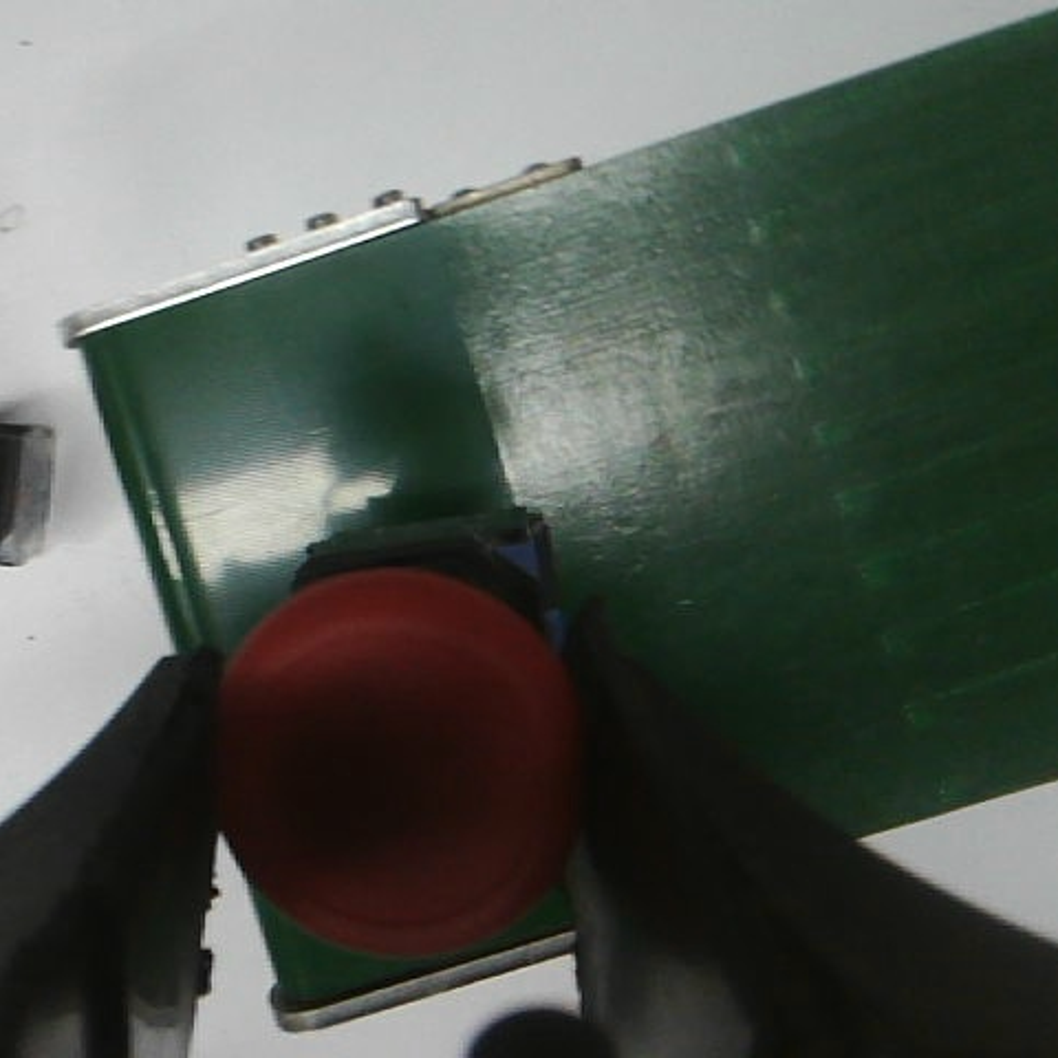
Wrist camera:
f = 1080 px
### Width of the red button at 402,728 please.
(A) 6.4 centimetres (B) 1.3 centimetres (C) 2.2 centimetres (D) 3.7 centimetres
D

